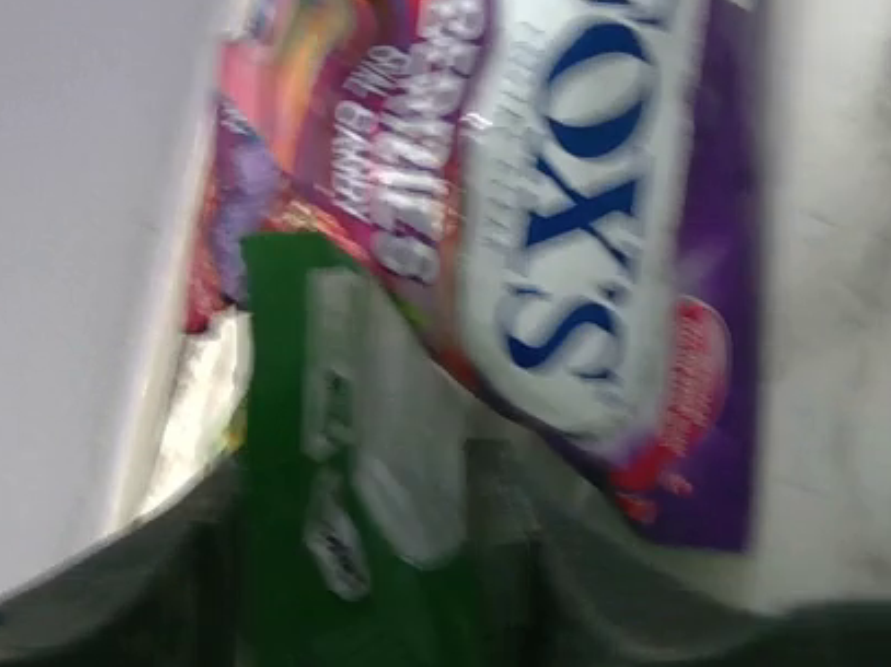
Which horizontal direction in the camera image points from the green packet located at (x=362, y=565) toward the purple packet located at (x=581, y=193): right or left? right
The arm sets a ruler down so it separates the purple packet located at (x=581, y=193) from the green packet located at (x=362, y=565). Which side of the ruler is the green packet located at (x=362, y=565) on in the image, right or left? left
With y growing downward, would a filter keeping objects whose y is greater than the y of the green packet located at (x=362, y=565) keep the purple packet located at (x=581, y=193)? no
